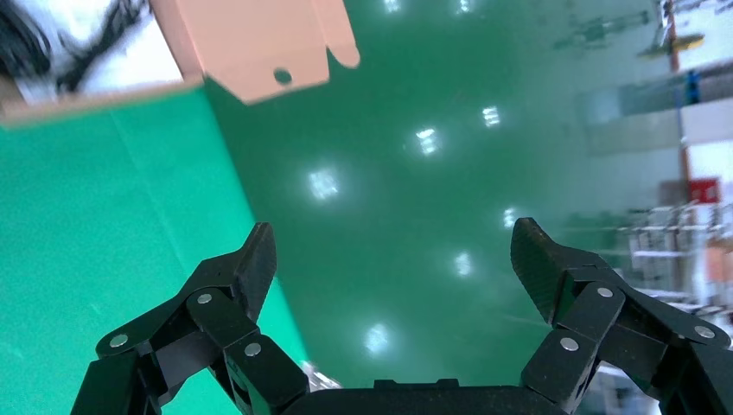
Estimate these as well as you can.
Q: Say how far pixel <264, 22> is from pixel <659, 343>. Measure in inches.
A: 19.6
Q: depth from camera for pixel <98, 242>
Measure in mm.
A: 339
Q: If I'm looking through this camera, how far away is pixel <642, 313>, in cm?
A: 9.6
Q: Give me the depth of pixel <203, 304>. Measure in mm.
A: 97
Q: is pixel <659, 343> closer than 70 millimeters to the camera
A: No.
